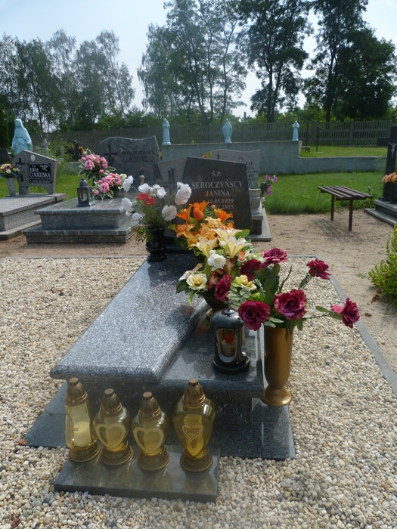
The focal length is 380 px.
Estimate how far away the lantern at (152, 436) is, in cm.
138.0
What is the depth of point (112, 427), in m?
1.20
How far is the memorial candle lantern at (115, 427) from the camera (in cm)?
125.4
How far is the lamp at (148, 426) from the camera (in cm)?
138.0
